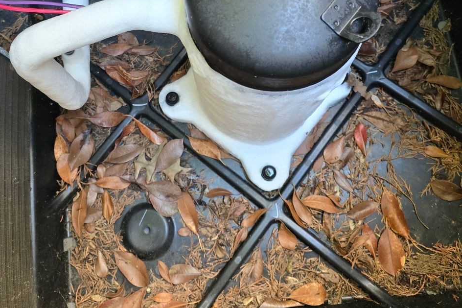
How long is the dry brown leaf seen at column 394, row 213?
Answer:
~8 centimetres.
In this image, is the dry brown leaf seen at column 394, row 213 narrower than 4 centimetres?
Answer:
Yes.
Tell me how far into the scene the dry brown leaf seen at column 394, row 213 sits, measured from the camera.
Answer:
~78 centimetres.
